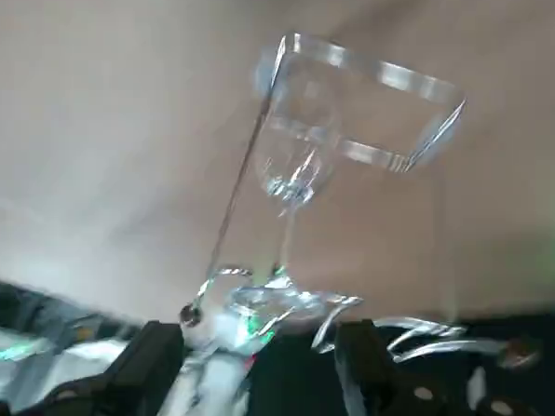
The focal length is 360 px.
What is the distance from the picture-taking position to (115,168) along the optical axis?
0.587m

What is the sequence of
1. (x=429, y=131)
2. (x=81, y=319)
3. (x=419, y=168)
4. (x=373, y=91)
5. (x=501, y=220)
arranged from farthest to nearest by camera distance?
1. (x=81, y=319)
2. (x=501, y=220)
3. (x=419, y=168)
4. (x=429, y=131)
5. (x=373, y=91)

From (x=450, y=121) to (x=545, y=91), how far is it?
87 mm

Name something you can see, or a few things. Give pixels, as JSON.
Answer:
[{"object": "wire goblet holder", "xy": [375, 74]}, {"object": "clear goblet", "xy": [297, 162]}]

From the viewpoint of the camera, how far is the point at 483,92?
14.02 inches

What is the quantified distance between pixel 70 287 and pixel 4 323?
3207 mm

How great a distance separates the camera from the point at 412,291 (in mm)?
820

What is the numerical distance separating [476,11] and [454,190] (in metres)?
0.252

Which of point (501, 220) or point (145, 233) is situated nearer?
point (501, 220)

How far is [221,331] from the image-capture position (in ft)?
3.782

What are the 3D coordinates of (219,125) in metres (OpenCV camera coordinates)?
(-0.074, -0.105, 0.462)

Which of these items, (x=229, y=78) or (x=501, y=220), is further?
(x=501, y=220)

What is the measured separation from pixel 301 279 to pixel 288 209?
0.319 meters

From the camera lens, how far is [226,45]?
0.363m

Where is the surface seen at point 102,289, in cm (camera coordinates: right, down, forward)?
(-61.2, 28.8, 126.5)

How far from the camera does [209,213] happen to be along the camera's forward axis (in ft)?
2.170

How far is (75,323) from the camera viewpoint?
3.901 meters

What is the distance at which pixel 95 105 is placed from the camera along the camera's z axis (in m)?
0.469
